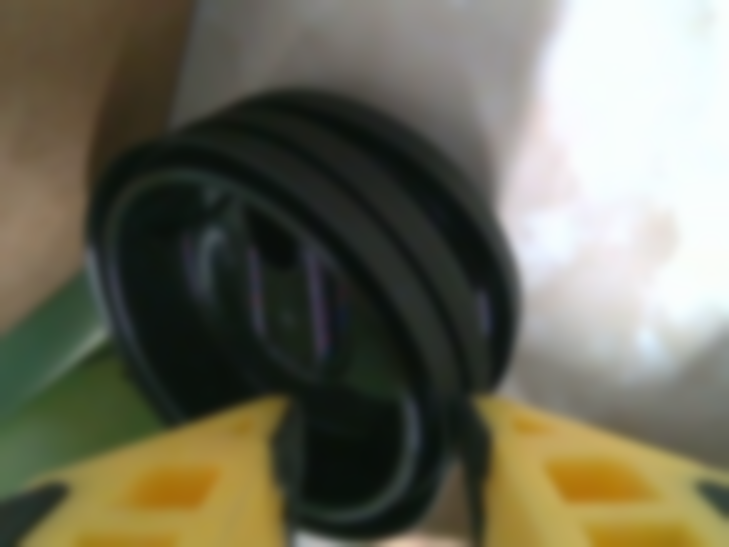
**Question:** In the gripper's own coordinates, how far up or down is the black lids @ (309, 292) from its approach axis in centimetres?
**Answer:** Up by 0.2 cm.

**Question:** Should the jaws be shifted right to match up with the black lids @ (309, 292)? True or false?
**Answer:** False.

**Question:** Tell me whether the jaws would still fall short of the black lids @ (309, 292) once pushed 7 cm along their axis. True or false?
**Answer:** False.

